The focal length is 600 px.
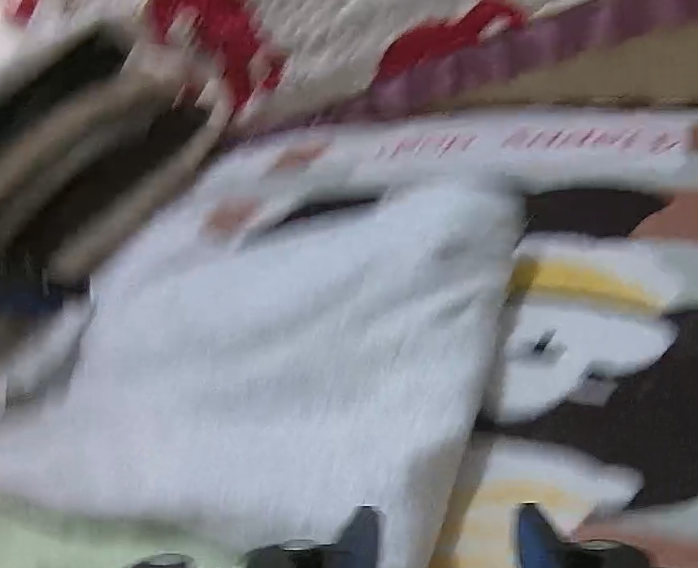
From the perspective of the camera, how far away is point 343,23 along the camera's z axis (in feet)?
1.984

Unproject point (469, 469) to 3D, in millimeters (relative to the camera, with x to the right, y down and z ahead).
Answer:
(50, 78, 243)

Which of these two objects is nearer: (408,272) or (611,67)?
(408,272)

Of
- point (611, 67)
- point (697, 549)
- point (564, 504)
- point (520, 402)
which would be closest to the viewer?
point (697, 549)

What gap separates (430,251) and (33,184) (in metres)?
0.430

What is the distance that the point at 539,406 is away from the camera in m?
0.258

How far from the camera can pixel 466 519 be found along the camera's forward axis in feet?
0.732

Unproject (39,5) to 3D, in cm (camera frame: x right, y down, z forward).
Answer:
(-53.4, -48.5, 84.8)

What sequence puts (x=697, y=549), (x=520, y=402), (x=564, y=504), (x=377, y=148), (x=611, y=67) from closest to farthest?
1. (x=697, y=549)
2. (x=564, y=504)
3. (x=520, y=402)
4. (x=611, y=67)
5. (x=377, y=148)

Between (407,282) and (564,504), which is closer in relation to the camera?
(564,504)

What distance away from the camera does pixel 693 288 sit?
28.5 centimetres

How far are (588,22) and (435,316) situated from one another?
1.164 ft

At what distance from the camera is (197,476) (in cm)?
28.1

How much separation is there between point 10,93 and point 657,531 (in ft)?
2.005

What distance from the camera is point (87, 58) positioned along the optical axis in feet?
1.820

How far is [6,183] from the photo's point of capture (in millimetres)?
503

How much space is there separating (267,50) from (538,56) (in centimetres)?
31.8

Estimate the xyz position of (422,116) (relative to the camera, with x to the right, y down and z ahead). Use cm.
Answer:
(7.3, -17.9, 62.2)

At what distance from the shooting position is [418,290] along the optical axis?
0.295m

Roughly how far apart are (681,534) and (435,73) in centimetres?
50.5

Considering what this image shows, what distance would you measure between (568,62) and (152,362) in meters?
0.430

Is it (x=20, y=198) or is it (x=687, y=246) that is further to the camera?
(x=20, y=198)

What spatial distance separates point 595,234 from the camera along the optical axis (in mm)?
354
